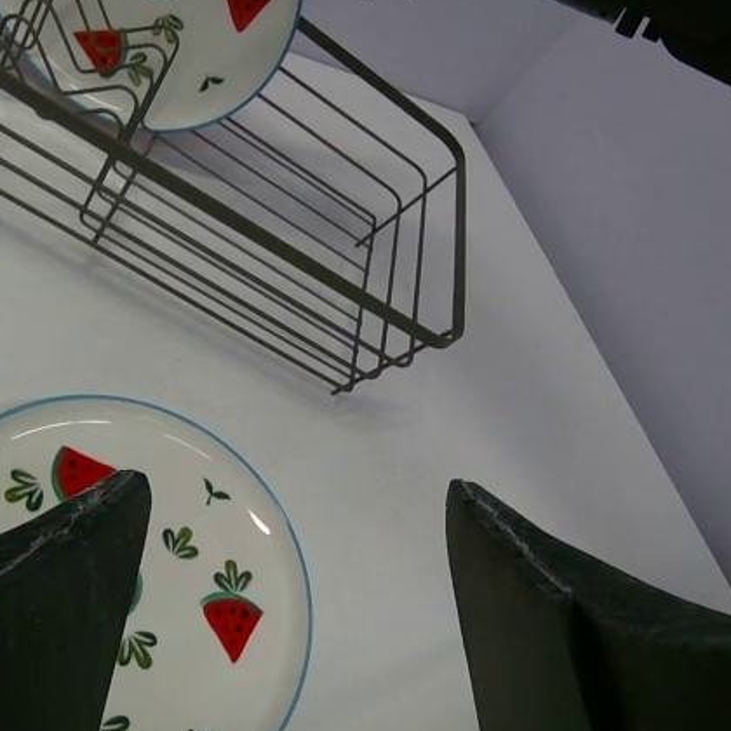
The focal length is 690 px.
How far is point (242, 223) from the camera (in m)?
0.365
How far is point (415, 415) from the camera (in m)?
0.540
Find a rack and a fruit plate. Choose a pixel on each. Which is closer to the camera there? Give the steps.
Rack: at (303, 218), depth ≈ 57.8 cm
Fruit plate: at (105, 47), depth ≈ 46.4 cm
Depths: 46.4 < 57.8
Closer to the camera: fruit plate
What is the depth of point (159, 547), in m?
0.356
